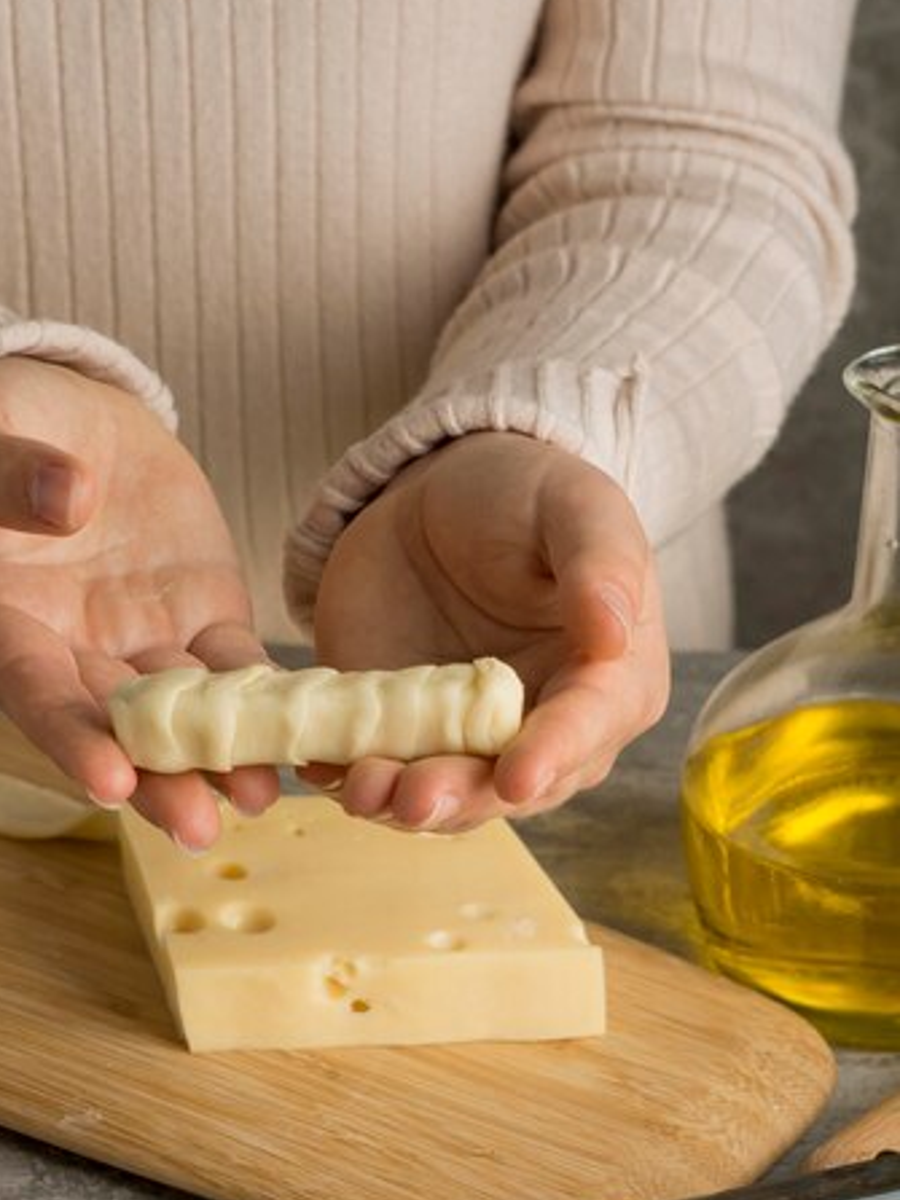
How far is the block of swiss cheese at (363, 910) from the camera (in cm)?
119.2
